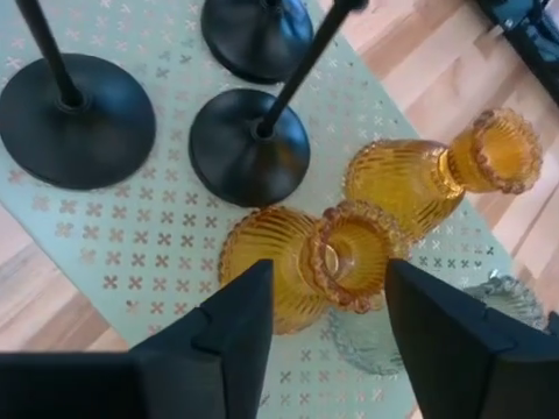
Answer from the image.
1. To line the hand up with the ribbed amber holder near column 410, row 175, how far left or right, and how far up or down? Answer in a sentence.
The lateral and vertical move bringing the gripper in line with the ribbed amber holder near column 410, row 175 is 2 in to the right and 0 in up.
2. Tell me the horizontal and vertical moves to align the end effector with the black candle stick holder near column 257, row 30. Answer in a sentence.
To line the gripper up with the black candle stick holder near column 257, row 30, it should move 1 in to the left and 3 in up.
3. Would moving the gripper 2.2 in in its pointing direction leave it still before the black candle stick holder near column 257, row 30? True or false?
true
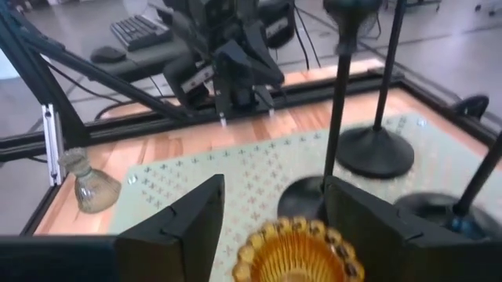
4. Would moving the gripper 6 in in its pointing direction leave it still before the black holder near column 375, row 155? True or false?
false
